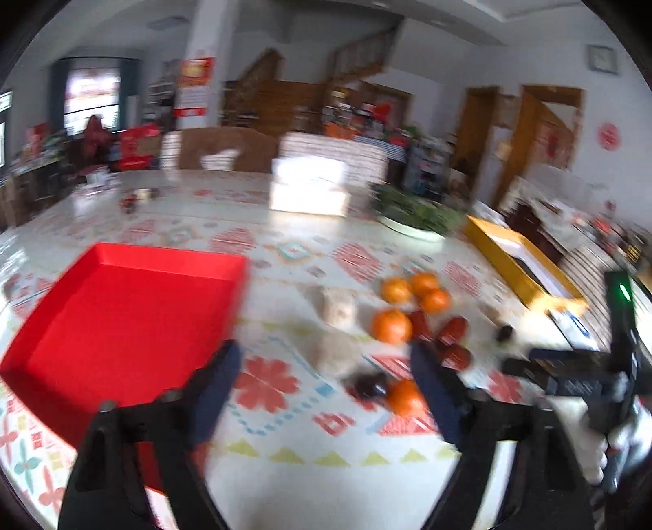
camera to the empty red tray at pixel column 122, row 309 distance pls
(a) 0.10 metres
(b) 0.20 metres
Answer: b
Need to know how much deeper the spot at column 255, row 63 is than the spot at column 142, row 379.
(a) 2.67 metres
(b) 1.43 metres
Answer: a
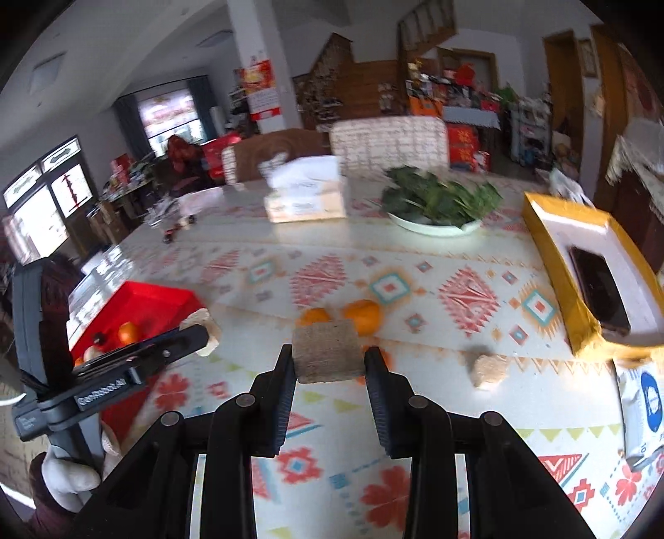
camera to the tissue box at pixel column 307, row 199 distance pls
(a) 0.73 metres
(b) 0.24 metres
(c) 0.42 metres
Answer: c
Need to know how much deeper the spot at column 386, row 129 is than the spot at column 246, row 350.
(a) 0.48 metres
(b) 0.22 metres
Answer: a
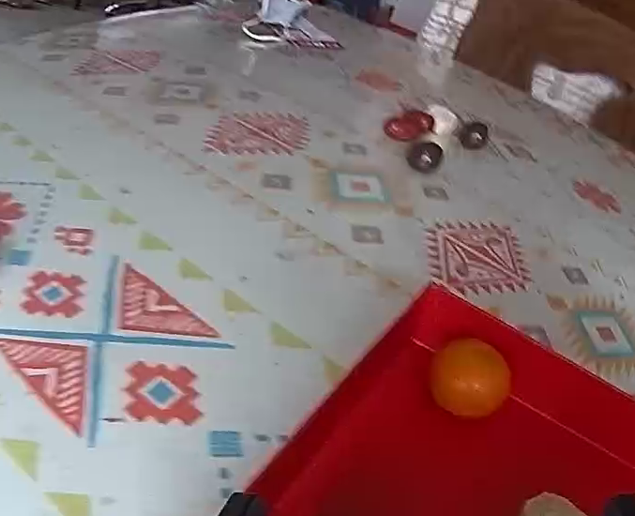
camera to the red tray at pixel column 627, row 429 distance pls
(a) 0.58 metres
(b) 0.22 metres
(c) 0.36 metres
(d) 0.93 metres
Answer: b
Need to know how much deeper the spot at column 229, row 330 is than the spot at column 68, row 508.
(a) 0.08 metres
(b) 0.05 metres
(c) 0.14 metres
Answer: a
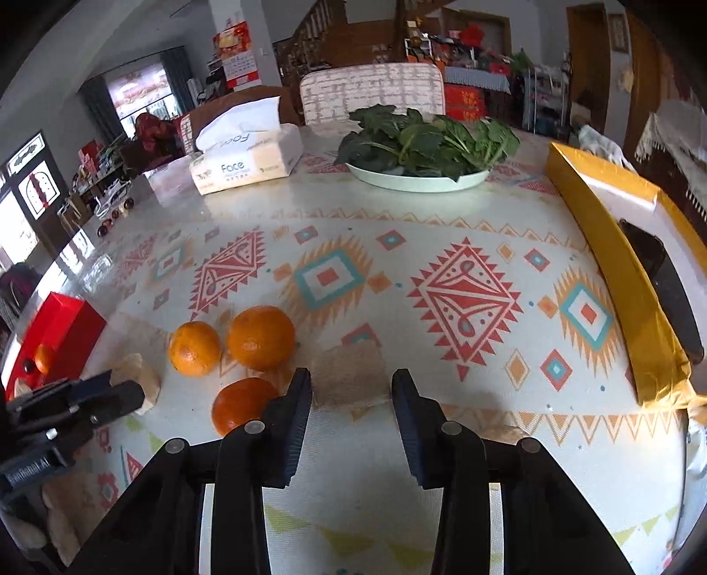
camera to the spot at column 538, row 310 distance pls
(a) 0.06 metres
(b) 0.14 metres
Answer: b
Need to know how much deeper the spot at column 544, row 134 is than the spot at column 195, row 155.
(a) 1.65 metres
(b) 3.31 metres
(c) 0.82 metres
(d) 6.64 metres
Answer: a
